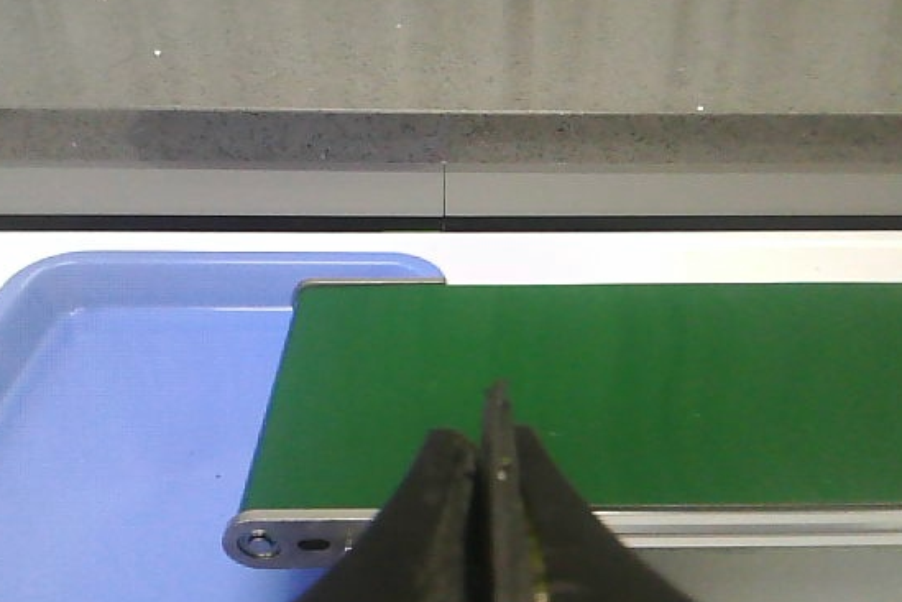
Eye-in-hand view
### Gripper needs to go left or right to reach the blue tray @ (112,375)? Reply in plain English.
For the blue tray, it's left.

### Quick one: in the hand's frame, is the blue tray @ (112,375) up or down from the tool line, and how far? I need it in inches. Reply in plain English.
The gripper should go 5.0 inches down.

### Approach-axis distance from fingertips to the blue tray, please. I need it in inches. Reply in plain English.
About 12.5 inches along the axis.

